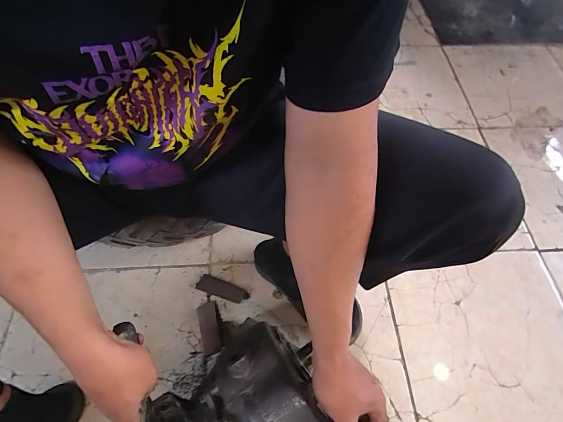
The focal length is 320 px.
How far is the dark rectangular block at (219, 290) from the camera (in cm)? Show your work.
Opposite edges: (198, 281), (246, 299)
True size: about 11.6 cm
Apparent size = sqrt((246 - 198)^2 + (299 - 281)^2) = 51 px
Distance from the camera = focal length * true size / apparent size = 320 * 11.6 / 51 = 72.8 cm
